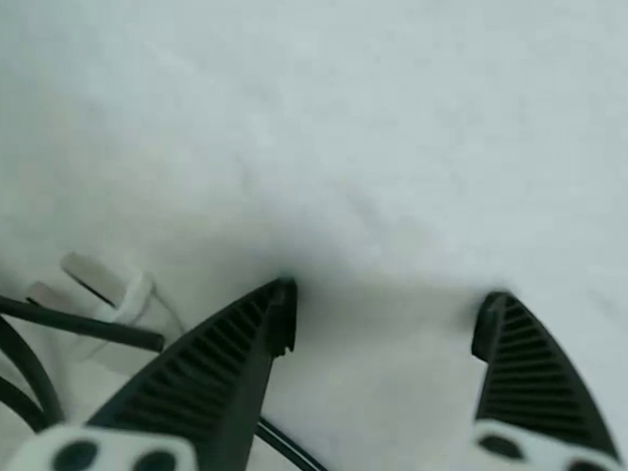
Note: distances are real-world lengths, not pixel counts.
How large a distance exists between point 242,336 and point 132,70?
76mm

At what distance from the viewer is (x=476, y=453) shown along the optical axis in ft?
0.251

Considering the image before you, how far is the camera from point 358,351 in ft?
0.537

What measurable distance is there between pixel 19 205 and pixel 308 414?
117 mm

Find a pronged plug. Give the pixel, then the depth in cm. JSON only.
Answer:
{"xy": [106, 297], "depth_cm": 14.5}

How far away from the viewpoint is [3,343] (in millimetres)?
140

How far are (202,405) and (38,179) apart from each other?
95 millimetres

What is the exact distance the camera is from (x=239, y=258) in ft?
0.496

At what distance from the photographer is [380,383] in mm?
169

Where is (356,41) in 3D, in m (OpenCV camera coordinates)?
(0.011, -0.049, 0.123)

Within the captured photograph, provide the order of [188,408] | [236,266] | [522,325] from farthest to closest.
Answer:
[236,266]
[522,325]
[188,408]

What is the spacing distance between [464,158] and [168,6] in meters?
0.087

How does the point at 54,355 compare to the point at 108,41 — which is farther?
the point at 54,355

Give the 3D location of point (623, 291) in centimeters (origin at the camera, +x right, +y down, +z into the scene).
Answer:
(9.2, 1.7, 14.8)

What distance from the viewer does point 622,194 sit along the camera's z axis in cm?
13.5

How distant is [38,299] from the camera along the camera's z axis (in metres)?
0.146

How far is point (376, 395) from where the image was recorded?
6.73 inches

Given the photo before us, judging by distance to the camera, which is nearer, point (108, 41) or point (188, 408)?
point (188, 408)
